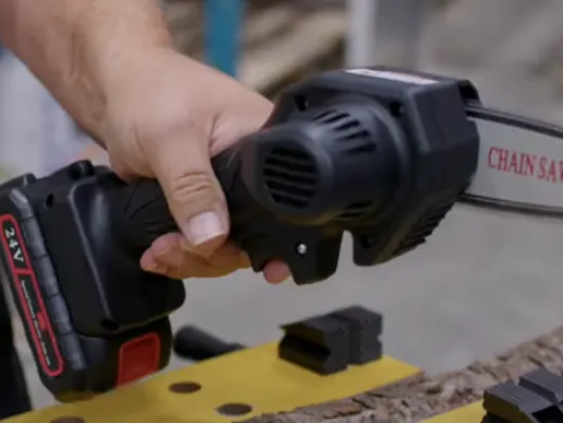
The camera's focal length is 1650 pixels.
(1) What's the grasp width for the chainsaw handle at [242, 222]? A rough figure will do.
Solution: roughly 5 cm
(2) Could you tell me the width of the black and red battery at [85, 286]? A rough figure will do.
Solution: roughly 7 cm
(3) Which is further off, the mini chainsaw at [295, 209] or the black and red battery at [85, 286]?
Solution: the black and red battery
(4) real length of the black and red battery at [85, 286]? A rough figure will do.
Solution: roughly 12 cm
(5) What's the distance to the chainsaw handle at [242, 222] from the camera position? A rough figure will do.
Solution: roughly 80 cm
